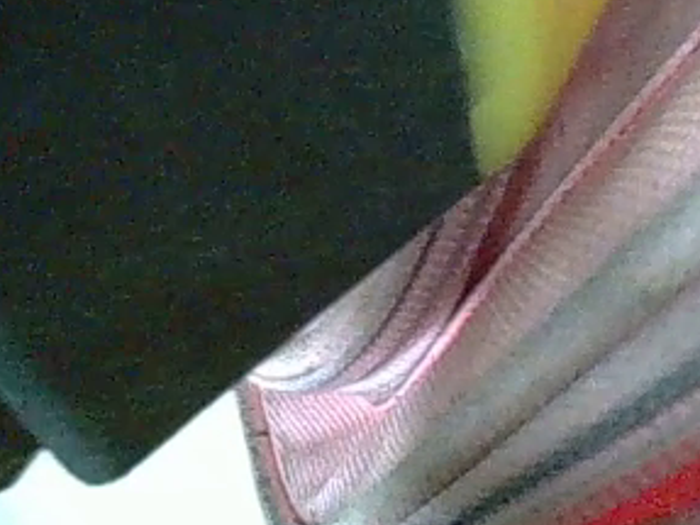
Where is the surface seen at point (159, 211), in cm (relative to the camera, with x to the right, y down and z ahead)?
(-1.0, -0.3, 5.2)

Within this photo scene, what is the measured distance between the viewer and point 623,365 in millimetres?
66

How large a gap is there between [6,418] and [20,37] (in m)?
0.034

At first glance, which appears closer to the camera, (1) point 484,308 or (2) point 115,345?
(2) point 115,345

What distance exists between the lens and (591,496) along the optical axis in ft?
0.233

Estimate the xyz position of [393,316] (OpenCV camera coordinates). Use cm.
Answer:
(0.4, 0.5, 8.4)

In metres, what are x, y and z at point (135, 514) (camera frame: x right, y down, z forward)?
(-0.074, 0.087, 0.332)

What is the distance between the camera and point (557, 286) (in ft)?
0.228

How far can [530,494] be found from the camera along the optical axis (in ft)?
0.245

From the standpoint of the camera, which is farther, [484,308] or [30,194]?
[484,308]

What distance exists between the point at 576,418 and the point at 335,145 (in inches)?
1.14

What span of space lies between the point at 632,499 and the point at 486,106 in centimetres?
3.6

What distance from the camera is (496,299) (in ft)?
0.254

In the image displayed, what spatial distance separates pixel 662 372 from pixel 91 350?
0.037 meters

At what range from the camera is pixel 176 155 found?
50 mm

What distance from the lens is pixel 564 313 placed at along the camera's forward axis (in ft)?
0.226

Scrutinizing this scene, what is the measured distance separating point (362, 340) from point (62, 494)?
31.3cm

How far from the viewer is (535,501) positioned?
74mm

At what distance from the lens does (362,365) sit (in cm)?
8.9
